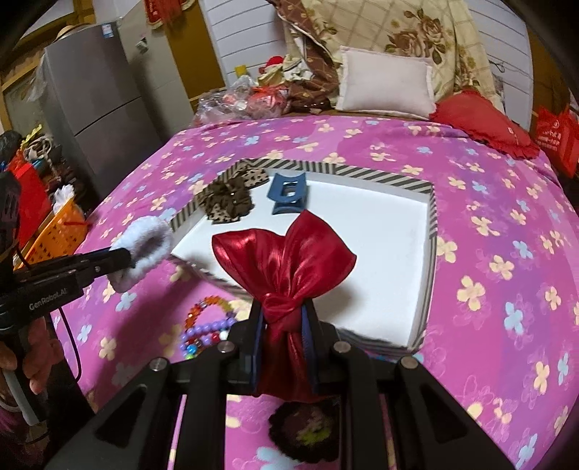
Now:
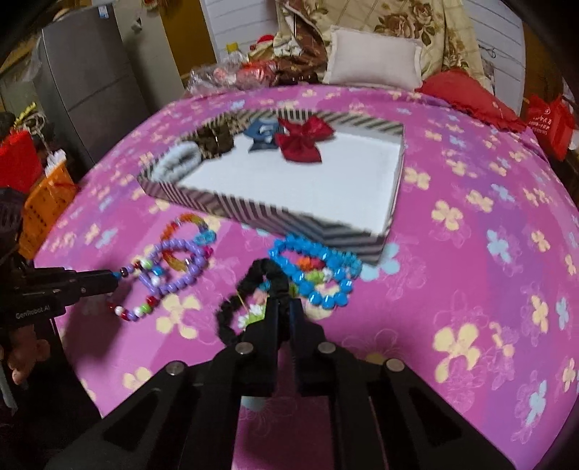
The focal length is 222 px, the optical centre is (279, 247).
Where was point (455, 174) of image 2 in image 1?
[479, 236]
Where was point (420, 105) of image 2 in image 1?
[439, 138]
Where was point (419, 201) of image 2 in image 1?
[446, 280]
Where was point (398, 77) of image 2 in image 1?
[412, 101]
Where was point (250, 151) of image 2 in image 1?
[273, 213]
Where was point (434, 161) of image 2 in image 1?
[460, 222]
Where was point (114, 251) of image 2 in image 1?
[136, 320]
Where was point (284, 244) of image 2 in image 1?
hidden
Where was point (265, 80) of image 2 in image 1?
[277, 108]
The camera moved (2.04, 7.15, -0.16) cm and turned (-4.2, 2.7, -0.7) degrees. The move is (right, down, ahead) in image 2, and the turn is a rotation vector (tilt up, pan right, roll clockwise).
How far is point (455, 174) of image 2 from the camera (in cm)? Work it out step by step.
In image 1: (479, 236)
Lens distortion: too large to triangulate
Depth ≈ 21.5 cm
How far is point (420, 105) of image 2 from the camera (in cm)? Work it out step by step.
In image 1: (439, 138)
Lens distortion: too large to triangulate
Depth ≈ 39.4 cm
